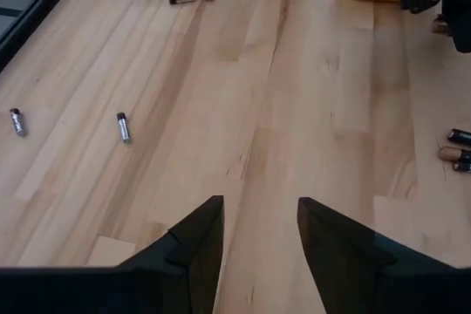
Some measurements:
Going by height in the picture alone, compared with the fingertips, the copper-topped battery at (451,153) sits higher.
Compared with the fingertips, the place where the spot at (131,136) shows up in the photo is higher.
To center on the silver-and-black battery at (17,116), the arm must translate left.
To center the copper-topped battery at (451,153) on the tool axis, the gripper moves 23.0 centimeters to the right and 4.4 centimeters down.
